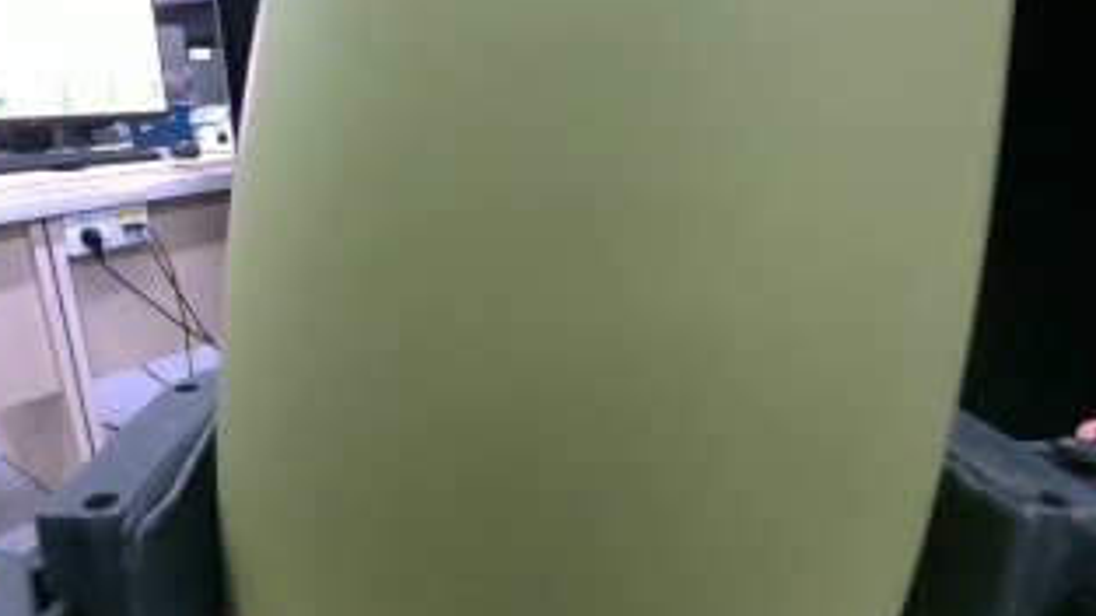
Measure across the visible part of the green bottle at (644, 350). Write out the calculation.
Physical span ~ 6.1 cm
Opposite edges: (225, 350), (964, 350)
Span in the image = 964 - 225 = 739 px
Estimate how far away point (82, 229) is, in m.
1.480
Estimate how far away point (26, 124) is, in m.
1.698
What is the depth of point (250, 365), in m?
0.066
